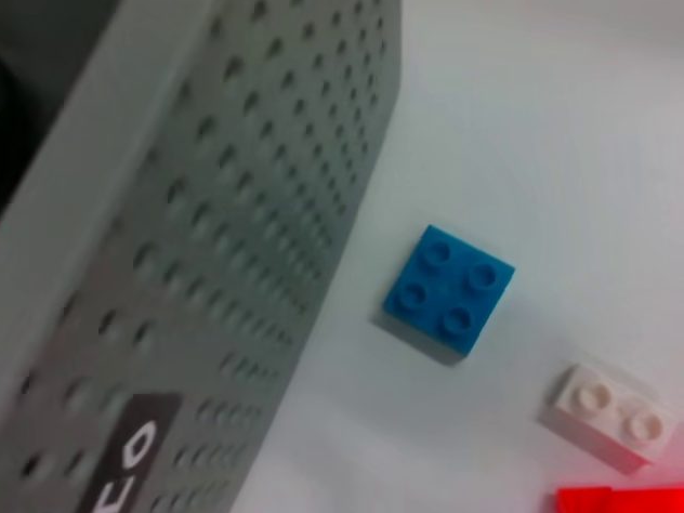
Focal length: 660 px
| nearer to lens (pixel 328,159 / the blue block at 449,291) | Pixel 328,159 |
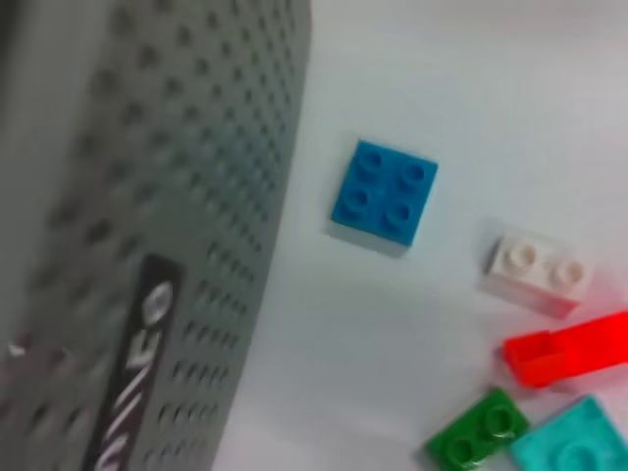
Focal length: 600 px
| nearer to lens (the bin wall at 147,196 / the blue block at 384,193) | The bin wall |
